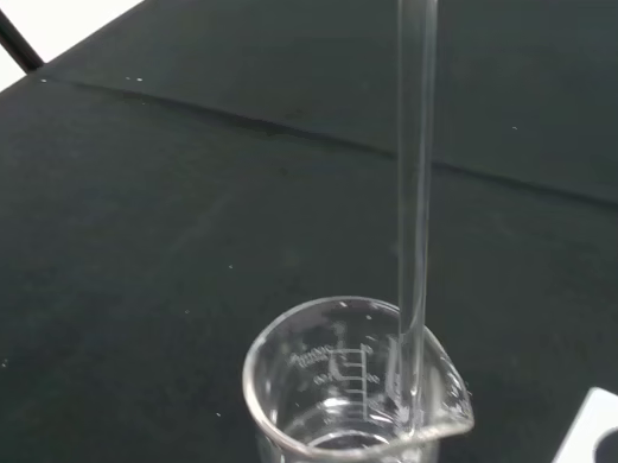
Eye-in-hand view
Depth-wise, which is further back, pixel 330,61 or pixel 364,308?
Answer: pixel 330,61
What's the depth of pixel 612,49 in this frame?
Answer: approx. 57.9 cm
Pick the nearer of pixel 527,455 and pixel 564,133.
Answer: pixel 527,455
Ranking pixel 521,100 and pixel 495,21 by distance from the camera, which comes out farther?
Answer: pixel 495,21
